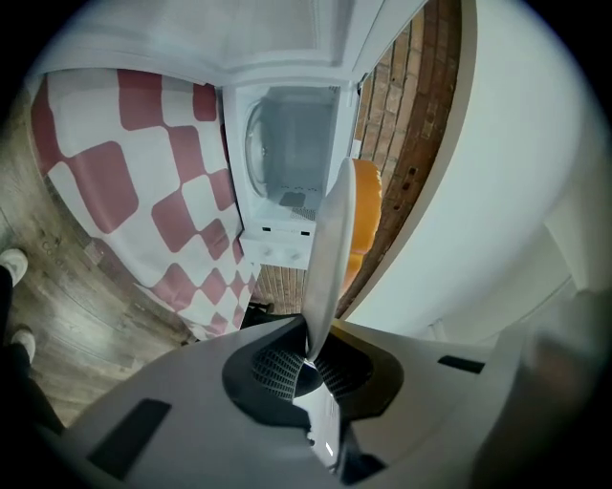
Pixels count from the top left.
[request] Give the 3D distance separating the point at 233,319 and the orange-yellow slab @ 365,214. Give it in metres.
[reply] The distance is about 0.461 m.
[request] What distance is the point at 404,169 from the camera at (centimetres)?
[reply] 52.9 cm, roughly.
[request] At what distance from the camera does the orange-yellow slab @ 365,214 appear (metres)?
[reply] The orange-yellow slab @ 365,214 sits about 0.078 m away.
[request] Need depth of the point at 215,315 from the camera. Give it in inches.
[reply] 11.8 in, roughly.
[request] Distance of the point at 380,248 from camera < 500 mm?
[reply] no
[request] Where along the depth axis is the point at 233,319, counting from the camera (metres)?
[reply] I'd estimate 0.379 m.
